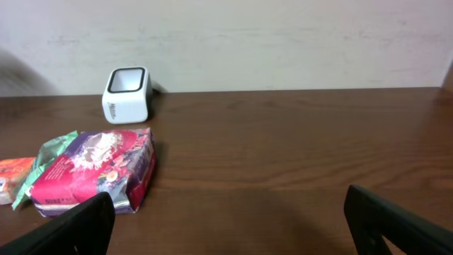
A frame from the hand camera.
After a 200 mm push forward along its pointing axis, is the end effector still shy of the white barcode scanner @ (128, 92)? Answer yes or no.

yes

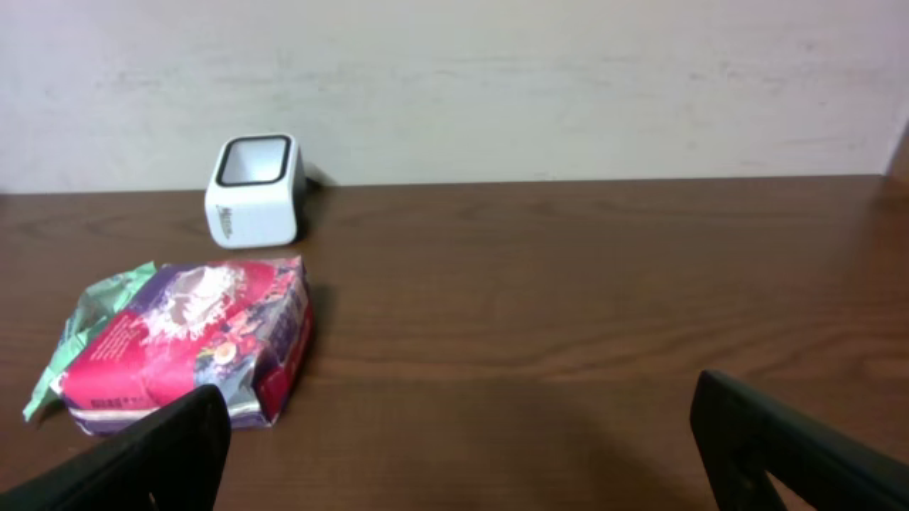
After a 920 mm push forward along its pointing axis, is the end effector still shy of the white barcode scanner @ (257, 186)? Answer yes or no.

no

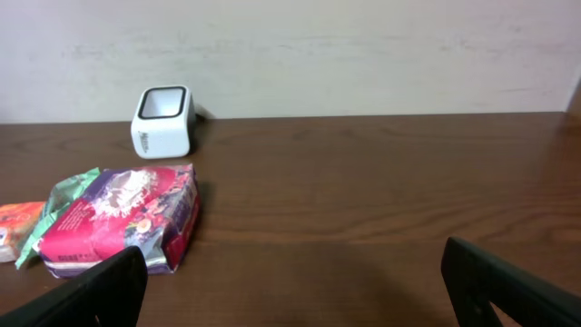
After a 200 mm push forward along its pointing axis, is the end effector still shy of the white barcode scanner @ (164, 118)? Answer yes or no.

yes

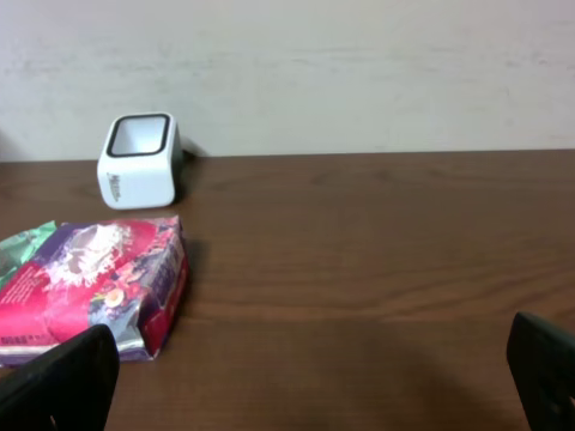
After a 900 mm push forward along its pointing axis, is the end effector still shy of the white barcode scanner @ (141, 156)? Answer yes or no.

no

